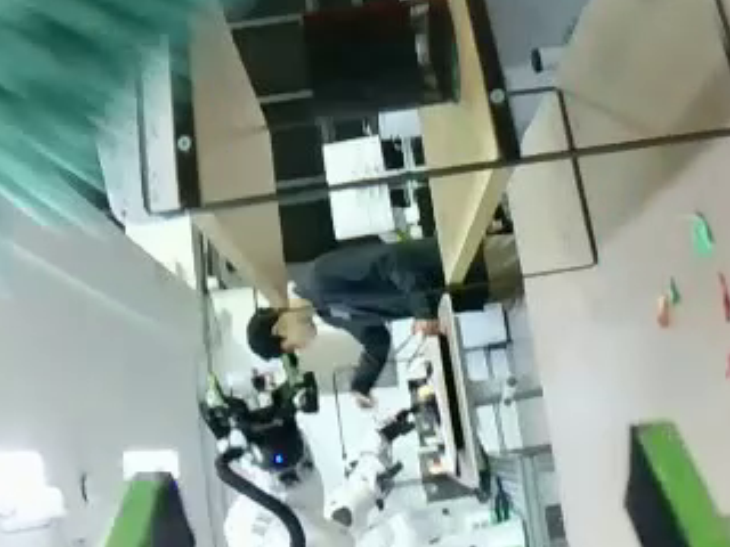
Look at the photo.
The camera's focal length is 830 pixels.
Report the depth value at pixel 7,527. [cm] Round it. 293
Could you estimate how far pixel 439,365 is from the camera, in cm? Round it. 252
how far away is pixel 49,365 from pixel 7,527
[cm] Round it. 86
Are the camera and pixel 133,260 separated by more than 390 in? No
